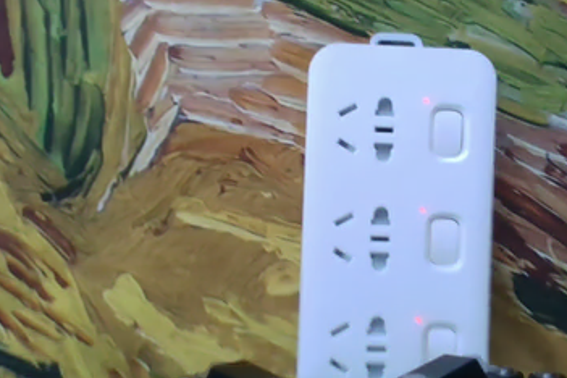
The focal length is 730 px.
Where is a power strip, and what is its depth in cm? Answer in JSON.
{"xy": [401, 133], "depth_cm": 27.8}
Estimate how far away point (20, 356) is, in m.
0.299
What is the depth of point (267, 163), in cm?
30.3
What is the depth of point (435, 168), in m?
0.279
